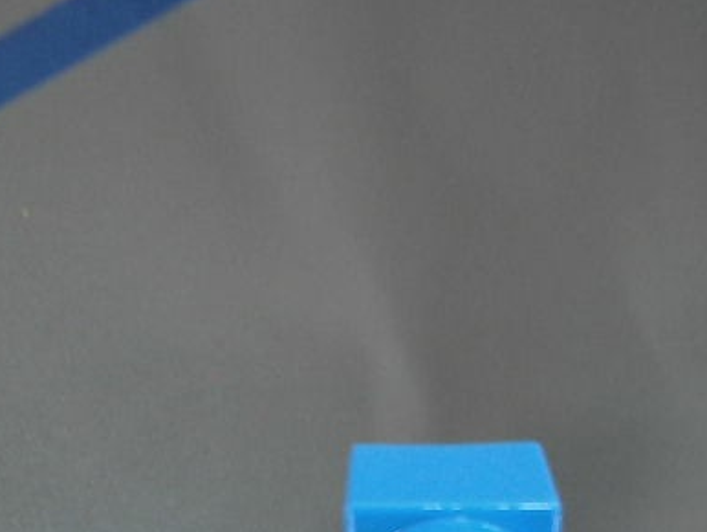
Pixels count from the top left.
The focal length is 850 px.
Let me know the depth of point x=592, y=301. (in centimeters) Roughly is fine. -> 17 cm
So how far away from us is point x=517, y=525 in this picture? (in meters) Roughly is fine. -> 0.13 m
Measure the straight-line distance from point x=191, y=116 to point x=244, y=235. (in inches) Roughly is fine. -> 1 in
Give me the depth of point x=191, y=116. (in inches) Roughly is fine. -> 6 in
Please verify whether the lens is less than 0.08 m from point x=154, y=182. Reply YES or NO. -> NO
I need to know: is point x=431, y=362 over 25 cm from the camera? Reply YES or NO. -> NO
